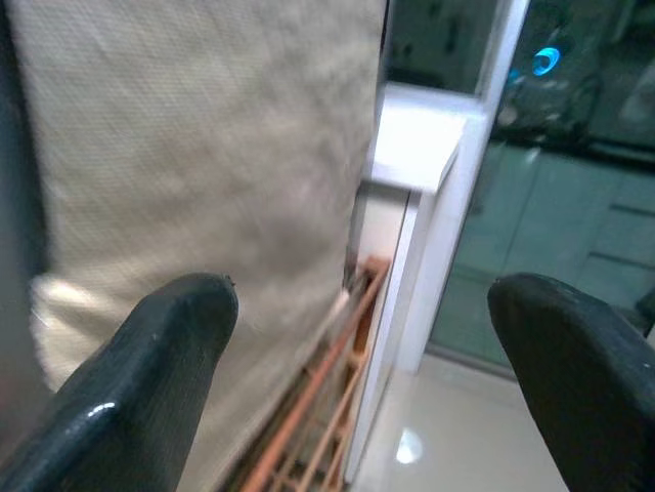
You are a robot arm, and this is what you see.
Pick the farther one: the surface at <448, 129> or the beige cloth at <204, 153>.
The surface at <448, 129>.

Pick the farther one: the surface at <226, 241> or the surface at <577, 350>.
The surface at <226, 241>.

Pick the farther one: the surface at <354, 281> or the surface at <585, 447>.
The surface at <354, 281>.

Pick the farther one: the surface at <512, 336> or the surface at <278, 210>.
The surface at <278, 210>.

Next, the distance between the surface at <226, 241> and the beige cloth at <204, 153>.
4.8 centimeters.

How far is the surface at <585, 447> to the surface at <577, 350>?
1.5 centimeters.

